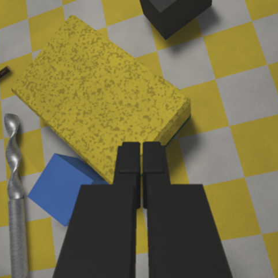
Question: I'd like to know the distance between the block seen at (62, 186) and the point at (21, 27). I need it in mm. Roughly is fine. Digits only.
Answer: 154

Question: How far away does the sponge seen at (100, 96) sit from the point where this was shot, in mm? Roughly is fine. Digits only.
Answer: 143

Question: Please report the distance between the lens and the point at (105, 228). I need it in mm. Roughly is fine. Digits only.
Answer: 70

Question: Tell me the distance between the point at (105, 228) and the sponge seen at (100, 96). I need it in mm. Roughly is fine. Digits only.
Answer: 90

Question: Say whether the point at (3, 110) is located less than 82 mm from the camera that shot this.
Answer: no

Question: how far is the point at (249, 134) from the point at (3, 110) in real life
I need it in mm. Roughly is fine. Digits only.
Answer: 189

